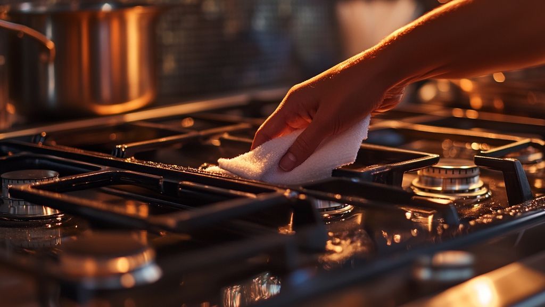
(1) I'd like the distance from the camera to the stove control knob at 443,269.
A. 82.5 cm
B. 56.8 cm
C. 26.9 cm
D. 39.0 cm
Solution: A.
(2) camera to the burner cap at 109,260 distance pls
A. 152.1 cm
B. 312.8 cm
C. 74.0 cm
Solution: C.
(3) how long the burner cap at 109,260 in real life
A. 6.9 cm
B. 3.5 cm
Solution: A.
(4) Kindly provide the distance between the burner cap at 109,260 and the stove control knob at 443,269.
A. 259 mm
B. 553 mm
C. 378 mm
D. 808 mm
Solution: A.
